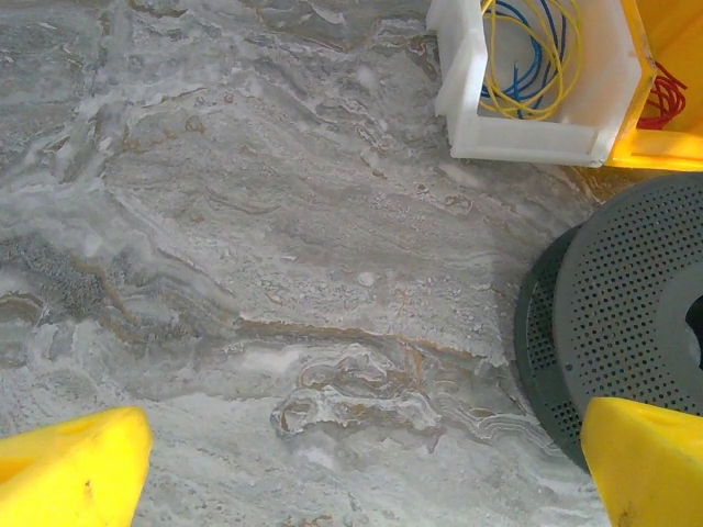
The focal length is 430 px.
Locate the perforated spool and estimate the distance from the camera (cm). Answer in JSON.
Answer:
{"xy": [632, 309], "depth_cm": 24.1}

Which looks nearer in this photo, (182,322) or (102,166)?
(182,322)

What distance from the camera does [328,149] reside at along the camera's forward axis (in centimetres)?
32.3

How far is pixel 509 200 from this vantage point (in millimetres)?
334

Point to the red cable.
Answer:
(666,97)

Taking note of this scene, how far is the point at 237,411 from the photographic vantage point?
0.837ft

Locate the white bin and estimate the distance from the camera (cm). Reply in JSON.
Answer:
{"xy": [527, 141], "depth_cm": 30.7}

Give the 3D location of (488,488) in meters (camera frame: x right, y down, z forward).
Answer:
(0.081, 0.138, 0.263)

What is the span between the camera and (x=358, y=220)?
30.8cm

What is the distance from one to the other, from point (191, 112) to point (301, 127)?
0.081 meters

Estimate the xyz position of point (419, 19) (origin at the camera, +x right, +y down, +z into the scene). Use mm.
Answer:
(55, -218, 381)

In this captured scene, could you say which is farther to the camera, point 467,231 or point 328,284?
point 467,231

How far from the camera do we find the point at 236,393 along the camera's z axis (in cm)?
25.8

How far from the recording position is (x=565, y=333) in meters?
0.232

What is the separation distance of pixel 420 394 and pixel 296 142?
19.9 cm

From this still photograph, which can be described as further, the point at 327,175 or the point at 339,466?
the point at 327,175

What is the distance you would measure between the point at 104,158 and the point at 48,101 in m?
0.061

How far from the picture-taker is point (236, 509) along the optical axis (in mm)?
238

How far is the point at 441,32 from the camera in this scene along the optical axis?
1.201ft

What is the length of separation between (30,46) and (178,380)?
26.9 centimetres
